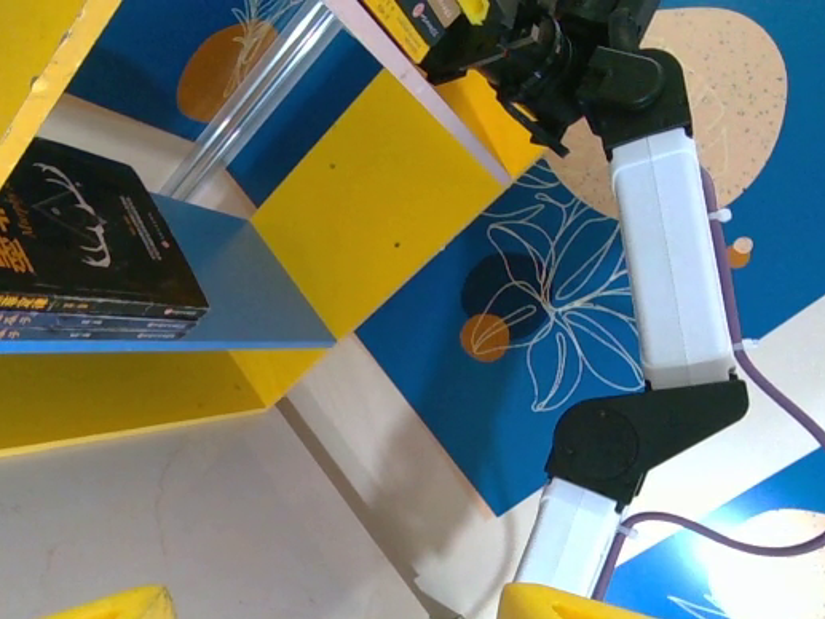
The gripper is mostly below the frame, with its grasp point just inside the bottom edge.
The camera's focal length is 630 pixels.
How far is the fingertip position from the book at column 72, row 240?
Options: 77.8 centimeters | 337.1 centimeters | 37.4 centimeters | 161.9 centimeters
37.4 centimeters
